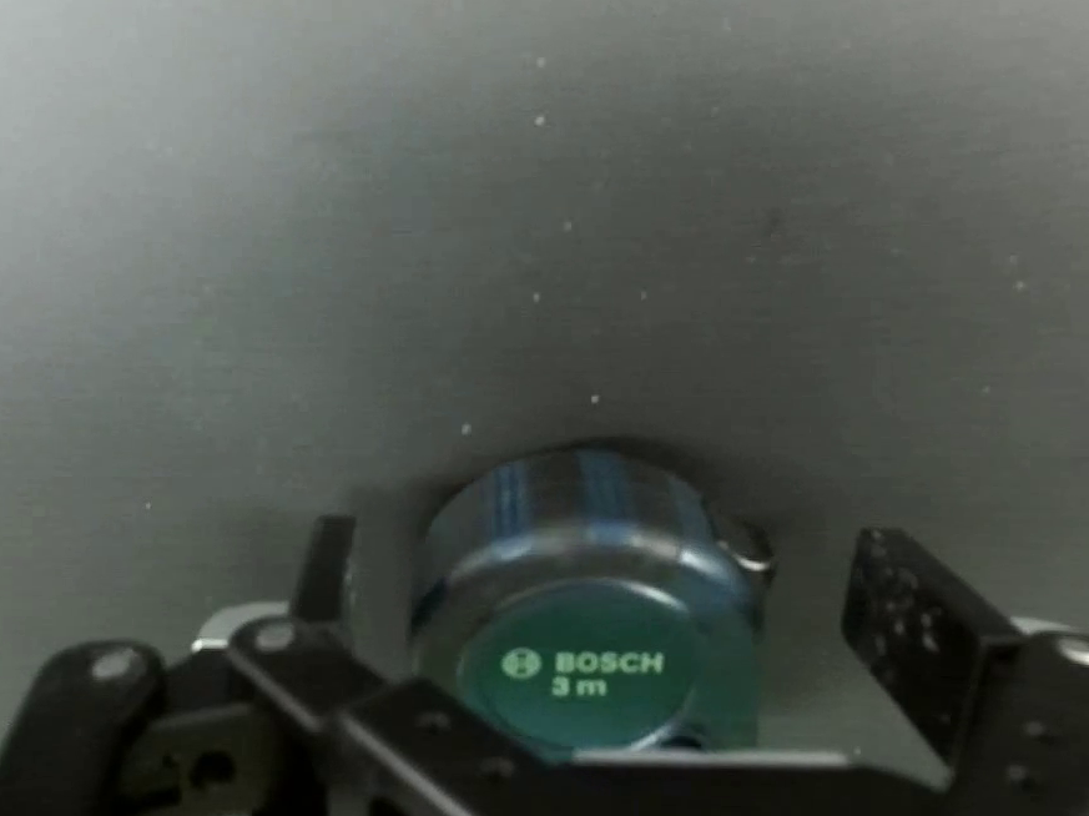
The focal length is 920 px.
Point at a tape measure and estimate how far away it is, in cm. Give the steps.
Position in the image: (589, 579)
Edge pixels: (417, 587), (759, 618)
Apparent size = √((759 − 417)² + (618 − 587)²) = 343 px
Physical size ≈ 5.6 cm
Depth = focal length × physical size / apparent size = 920 × 5.6 / 343 = 15.0 cm
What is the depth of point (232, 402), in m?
0.17
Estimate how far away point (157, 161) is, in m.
0.15
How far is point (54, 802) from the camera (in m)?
0.09
